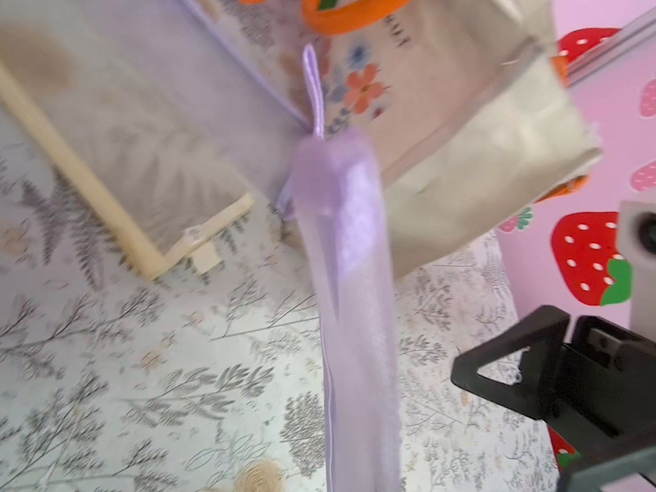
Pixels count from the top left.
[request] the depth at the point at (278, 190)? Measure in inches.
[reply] Somewhere near 15.3 inches.
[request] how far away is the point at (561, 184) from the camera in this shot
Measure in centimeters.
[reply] About 32.6 centimeters.
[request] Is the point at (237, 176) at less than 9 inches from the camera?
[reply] No
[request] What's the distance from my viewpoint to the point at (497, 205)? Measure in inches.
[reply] 13.2 inches from the camera.
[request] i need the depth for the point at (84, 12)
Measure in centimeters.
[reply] It's 32.4 centimeters away.
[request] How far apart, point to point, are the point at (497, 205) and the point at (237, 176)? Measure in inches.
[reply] Roughly 9.3 inches in a straight line.
